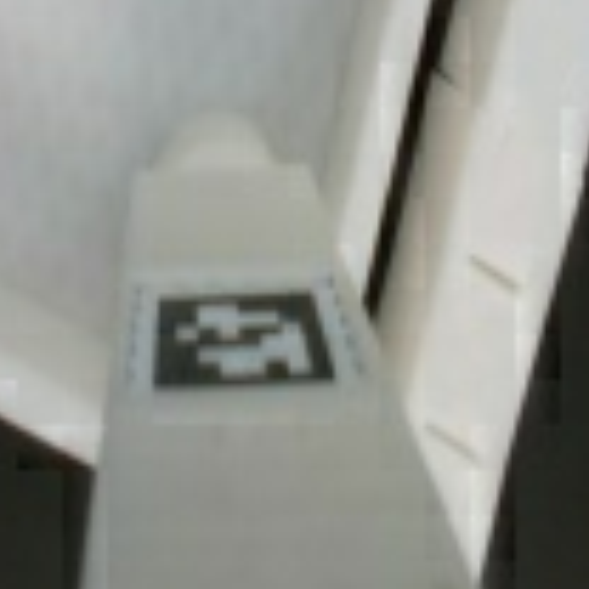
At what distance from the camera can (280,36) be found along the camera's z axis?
19.1 centimetres

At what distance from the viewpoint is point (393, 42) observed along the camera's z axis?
169mm

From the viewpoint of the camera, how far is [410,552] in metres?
0.068

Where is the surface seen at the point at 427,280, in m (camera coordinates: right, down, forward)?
(0.026, -0.002, 0.179)

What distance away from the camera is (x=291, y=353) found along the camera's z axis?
0.291ft

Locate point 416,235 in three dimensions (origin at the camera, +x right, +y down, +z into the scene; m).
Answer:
(0.025, -0.007, 0.190)

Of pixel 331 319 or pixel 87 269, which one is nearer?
pixel 331 319

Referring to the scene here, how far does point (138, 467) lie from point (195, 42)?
0.122 metres

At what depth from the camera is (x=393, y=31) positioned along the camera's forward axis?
0.169m

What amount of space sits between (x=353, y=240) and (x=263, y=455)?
9.9 cm

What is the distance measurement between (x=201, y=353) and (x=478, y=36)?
4.22 inches

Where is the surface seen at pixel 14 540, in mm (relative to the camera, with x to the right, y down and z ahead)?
(-64, 32, 201)

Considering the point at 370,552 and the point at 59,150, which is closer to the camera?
the point at 370,552

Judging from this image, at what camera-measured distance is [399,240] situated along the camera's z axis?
7.81 inches

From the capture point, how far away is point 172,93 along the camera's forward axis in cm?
19.0

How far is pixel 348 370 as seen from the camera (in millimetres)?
87

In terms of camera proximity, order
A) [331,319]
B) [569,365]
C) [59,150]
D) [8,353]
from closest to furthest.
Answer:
[331,319] < [8,353] < [59,150] < [569,365]

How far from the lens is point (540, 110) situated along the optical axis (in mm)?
171

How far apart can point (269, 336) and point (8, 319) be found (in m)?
0.104

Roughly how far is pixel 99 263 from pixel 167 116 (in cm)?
2.4

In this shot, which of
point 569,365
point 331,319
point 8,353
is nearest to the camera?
point 331,319

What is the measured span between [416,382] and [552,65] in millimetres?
42
